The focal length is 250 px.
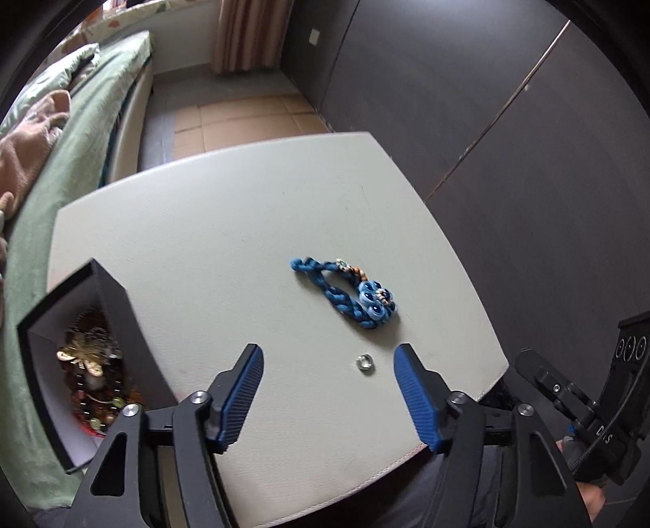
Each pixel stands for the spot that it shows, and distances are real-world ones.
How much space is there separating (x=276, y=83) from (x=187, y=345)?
1.54 meters

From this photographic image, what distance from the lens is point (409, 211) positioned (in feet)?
0.87

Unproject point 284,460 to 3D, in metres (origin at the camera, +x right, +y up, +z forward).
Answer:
(-0.030, -0.129, 0.146)

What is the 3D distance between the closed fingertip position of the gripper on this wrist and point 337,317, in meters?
0.07

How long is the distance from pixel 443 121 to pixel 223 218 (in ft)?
2.04

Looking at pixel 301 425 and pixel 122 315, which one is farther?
pixel 301 425

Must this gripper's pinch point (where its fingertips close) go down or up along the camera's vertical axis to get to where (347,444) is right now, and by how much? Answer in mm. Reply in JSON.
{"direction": "down", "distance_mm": 88}

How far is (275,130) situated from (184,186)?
88.8 cm

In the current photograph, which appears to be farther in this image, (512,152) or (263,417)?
(512,152)

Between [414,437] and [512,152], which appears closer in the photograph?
[414,437]

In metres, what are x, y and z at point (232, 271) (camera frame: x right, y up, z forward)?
(-0.076, 0.009, 0.194)

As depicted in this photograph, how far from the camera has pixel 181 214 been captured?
20.0 cm

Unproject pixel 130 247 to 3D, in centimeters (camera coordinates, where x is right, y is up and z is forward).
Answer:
(-17.8, 3.2, 17.4)

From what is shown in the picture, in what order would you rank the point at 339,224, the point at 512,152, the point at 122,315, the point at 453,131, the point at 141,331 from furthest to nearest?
the point at 453,131 > the point at 512,152 > the point at 339,224 > the point at 141,331 > the point at 122,315

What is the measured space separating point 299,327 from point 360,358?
2.10 inches

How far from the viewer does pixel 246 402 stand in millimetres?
88

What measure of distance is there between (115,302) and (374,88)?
3.017 feet

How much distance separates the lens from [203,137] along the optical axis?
808mm

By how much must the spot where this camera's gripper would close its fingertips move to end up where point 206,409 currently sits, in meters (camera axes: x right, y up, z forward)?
(-0.040, -0.007, -0.062)

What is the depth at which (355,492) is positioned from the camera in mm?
143

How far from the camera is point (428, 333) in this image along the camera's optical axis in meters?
0.21

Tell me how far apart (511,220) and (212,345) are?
2.013ft

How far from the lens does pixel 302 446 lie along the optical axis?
0.15 meters

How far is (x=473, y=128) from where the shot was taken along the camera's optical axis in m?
0.44

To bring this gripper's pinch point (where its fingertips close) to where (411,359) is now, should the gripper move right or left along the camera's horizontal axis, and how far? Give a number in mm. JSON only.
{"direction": "right", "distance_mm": 37}

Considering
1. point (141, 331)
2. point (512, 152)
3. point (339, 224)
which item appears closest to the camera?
point (141, 331)

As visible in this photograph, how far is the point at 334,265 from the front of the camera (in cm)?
20.8
